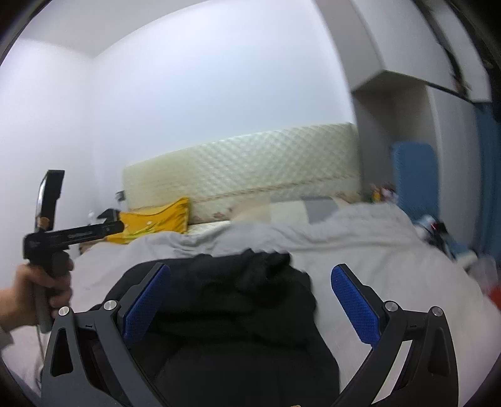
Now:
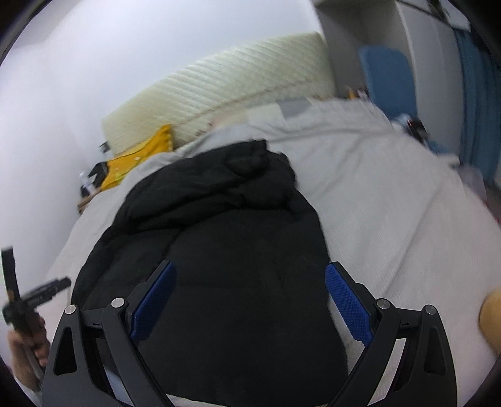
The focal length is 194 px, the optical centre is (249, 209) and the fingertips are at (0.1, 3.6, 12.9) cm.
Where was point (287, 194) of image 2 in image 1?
[307, 339]
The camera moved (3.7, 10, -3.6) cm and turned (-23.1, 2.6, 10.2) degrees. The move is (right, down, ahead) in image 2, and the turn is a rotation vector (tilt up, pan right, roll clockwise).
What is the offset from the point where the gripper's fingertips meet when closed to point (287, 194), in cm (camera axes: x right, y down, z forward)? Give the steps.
Same point in image 1: (307, 339)
Lens distortion: too large to triangulate
Estimated depth ≈ 34.7 cm
Right of the camera ≈ 7.0 cm
Down from the camera ≈ -2.7 cm
Offset = (right, down, depth) - fingertips = (7.0, -2.7, 34.7) - (0.1, 3.6, 12.9) = (6.9, -6.3, 21.8) cm
Is that point where the fingertips would close? no
